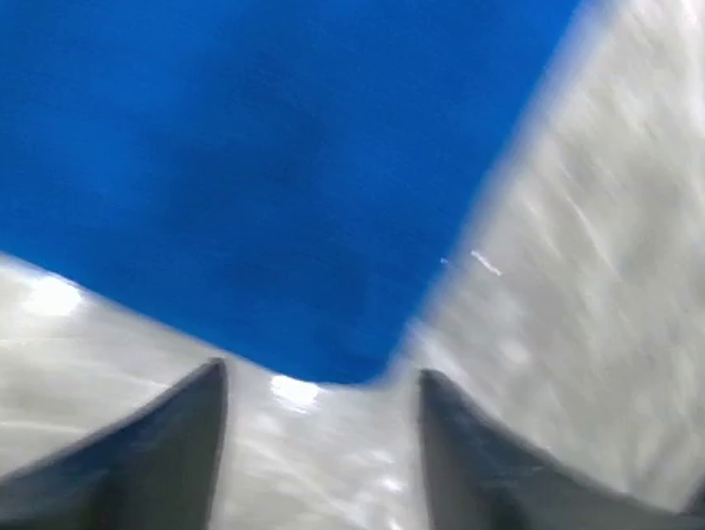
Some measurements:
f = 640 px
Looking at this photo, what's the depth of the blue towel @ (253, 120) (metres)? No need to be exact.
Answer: 0.18
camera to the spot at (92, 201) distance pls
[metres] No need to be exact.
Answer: 0.18
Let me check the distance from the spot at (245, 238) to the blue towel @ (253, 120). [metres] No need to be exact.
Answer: 0.03
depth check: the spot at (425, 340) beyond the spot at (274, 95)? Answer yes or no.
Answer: Yes.
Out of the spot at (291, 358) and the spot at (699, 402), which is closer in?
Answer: spot at (291, 358)
